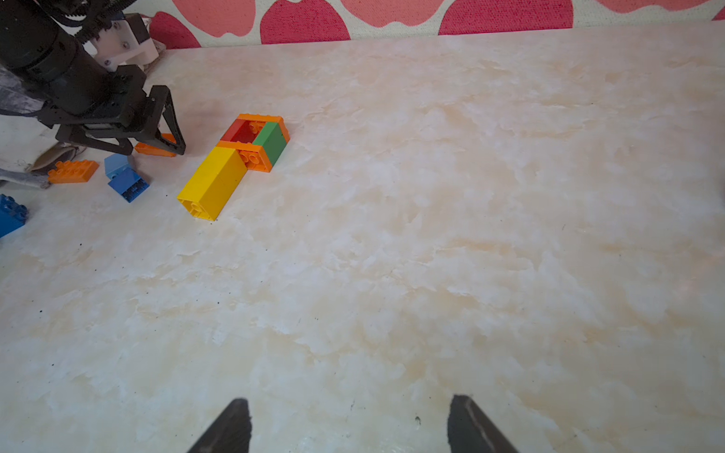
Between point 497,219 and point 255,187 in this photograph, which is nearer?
point 497,219

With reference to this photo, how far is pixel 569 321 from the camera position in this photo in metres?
0.236

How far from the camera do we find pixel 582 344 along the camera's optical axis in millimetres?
226

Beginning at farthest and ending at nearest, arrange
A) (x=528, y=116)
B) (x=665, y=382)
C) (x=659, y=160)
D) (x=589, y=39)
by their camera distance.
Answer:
(x=589, y=39) > (x=528, y=116) > (x=659, y=160) > (x=665, y=382)

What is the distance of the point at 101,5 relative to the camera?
0.266 m

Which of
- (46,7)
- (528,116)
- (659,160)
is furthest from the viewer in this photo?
(528,116)

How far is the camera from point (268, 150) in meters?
0.374

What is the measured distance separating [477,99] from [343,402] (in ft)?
1.150

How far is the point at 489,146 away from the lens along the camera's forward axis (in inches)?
13.74

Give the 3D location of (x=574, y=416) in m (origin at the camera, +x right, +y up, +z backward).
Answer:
(0.134, -0.113, -0.203)

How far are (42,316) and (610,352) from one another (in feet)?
1.678

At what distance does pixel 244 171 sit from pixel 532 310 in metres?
0.333

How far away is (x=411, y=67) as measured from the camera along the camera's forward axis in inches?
18.17

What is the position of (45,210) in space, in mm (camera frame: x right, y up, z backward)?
(-434, 20, -407)

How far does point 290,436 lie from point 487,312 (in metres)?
0.170

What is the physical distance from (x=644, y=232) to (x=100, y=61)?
55.0 centimetres

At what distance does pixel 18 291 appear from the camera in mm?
333

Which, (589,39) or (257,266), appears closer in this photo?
(257,266)

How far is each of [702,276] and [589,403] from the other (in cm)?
12.9

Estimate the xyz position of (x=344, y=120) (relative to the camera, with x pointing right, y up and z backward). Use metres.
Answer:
(-0.025, 0.129, -0.416)

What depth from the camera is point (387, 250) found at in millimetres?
293

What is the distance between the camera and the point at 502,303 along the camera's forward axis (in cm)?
25.0

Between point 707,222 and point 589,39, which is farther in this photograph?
point 589,39
